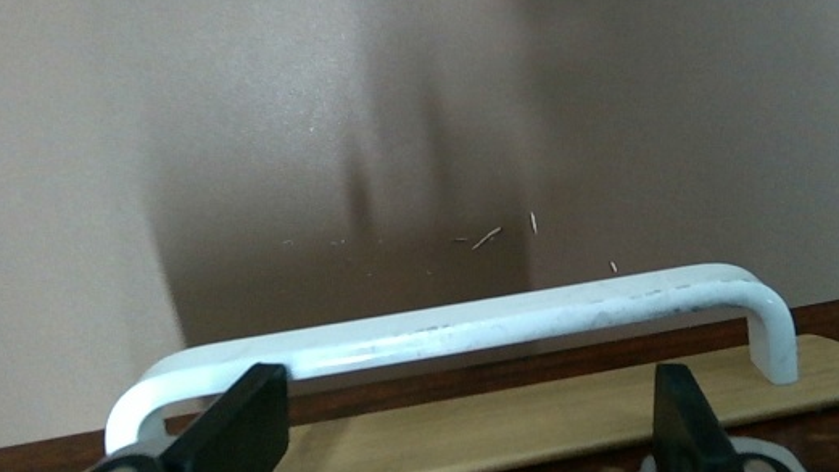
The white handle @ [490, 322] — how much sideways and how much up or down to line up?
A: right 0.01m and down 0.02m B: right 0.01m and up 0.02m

B: right 0.01m and up 0.02m

